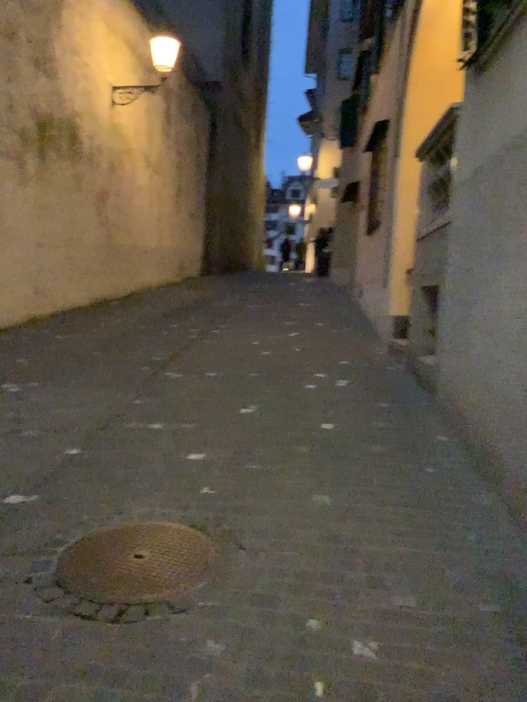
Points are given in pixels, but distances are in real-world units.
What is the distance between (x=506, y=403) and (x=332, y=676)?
7.49 ft

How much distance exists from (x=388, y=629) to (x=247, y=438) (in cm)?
222

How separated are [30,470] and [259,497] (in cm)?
142

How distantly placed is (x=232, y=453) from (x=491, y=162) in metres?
2.56

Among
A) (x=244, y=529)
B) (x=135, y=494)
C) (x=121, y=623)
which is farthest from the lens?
(x=135, y=494)

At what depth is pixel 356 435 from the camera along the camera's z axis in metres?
4.60

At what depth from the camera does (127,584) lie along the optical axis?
262cm

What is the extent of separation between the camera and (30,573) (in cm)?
269

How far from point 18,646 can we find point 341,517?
1.67 meters

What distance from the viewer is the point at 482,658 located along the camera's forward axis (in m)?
2.29

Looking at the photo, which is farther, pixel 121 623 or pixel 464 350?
pixel 464 350

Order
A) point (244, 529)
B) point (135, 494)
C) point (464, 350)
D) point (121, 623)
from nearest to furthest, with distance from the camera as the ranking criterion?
point (121, 623), point (244, 529), point (135, 494), point (464, 350)

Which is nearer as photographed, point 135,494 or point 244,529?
point 244,529

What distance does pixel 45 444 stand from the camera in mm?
4266

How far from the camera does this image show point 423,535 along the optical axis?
3.12 m

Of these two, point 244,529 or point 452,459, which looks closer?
point 244,529

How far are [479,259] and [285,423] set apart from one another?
186cm

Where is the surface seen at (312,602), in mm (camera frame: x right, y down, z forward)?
(196, 1015, 2555)

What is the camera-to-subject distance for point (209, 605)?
8.22 feet

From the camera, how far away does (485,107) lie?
156 inches

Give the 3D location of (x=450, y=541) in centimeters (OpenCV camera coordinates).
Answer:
(91, 92, 308)

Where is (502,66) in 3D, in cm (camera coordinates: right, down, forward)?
(152, -180, 393)

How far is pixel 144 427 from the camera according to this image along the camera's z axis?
4.71 m
